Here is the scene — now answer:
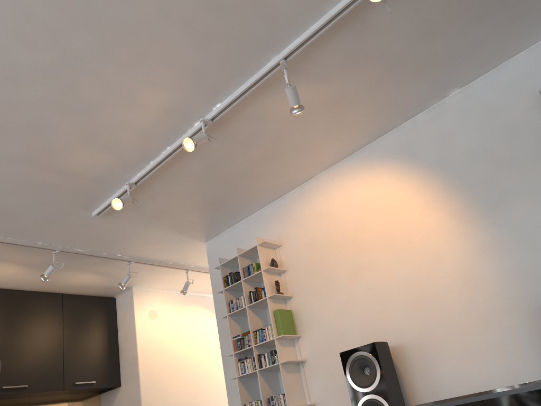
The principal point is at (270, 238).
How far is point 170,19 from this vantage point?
2.20 meters

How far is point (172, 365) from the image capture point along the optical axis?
5.45 m

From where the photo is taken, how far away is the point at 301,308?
373cm

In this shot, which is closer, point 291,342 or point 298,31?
point 298,31

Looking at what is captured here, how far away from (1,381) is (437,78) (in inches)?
180

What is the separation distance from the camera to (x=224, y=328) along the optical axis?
14.1 ft

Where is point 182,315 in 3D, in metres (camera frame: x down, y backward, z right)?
(0.96, -5.84, -1.10)

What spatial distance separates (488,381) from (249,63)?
7.43 feet

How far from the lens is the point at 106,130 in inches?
112

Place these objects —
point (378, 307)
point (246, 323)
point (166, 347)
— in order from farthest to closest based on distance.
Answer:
point (166, 347)
point (246, 323)
point (378, 307)

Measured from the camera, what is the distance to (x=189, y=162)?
3.32 m

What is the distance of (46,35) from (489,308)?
2768mm

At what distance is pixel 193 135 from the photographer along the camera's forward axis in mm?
3030

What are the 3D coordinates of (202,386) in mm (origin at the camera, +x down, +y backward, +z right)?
(1786, -5641, -820)

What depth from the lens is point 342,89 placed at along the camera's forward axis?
2.90m

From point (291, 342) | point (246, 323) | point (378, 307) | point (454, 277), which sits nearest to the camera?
point (454, 277)

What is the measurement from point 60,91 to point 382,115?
2.04m

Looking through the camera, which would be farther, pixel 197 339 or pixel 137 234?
pixel 197 339

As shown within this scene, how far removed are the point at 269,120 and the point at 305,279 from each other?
133 cm

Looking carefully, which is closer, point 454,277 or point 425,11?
point 425,11

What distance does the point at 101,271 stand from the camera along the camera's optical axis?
16.0 feet

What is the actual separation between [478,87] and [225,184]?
191cm

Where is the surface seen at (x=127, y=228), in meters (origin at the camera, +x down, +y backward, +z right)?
(-0.09, -4.07, -1.25)
